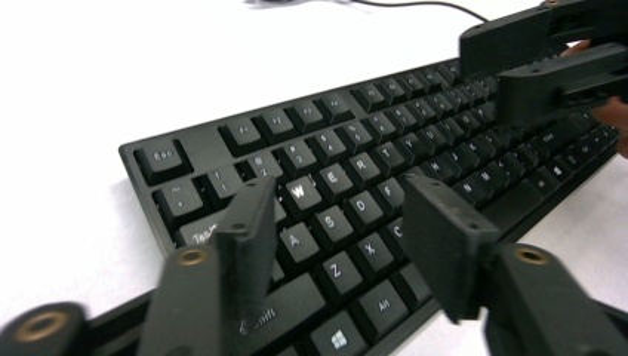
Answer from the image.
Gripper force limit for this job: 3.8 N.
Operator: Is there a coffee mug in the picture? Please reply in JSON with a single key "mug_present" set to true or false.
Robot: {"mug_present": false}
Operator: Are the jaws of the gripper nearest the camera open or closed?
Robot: Open
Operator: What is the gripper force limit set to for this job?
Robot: 3.8 N
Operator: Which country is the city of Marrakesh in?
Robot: Marrakesh is in Morocco.
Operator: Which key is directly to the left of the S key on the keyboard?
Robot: The A key is directly to the left of the S key.
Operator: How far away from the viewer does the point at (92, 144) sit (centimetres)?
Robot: 15.3
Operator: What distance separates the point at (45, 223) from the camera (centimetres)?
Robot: 12.8
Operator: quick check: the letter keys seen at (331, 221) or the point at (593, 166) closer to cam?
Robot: letter keys seen at (331, 221)
